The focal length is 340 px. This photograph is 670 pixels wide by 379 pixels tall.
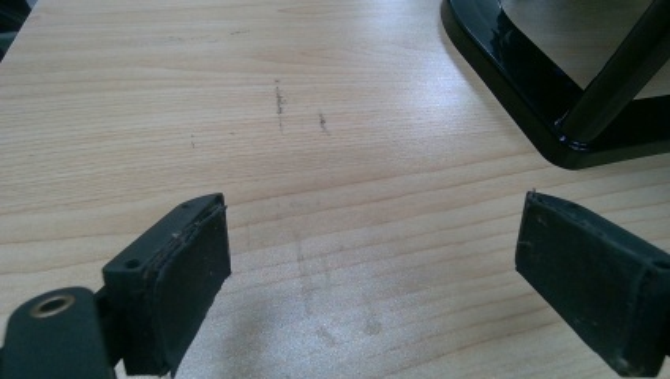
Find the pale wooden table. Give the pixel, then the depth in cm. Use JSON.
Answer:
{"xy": [332, 158], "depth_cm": 16.2}

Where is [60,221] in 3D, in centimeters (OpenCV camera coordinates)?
(-10.9, 1.3, 13.5)

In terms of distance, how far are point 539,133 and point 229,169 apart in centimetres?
15.1

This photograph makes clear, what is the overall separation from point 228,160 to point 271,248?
5.1cm

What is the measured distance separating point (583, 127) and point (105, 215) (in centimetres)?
20.9

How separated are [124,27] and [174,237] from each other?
0.715 feet

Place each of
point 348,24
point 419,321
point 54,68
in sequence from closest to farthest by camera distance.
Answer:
point 419,321
point 54,68
point 348,24

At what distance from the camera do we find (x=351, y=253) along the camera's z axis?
0.133 metres

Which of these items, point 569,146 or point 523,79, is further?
point 523,79

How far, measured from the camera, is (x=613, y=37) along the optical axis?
0.244m

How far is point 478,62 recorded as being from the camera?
20.8cm

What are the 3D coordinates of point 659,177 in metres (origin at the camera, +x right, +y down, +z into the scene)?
(0.157, -0.006, 0.165)

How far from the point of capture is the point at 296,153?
163mm

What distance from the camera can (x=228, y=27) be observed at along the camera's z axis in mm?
228

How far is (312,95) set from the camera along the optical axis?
0.190 meters

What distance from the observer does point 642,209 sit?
153 mm

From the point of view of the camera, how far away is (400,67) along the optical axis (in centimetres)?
21.0

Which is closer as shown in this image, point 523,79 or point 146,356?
point 146,356
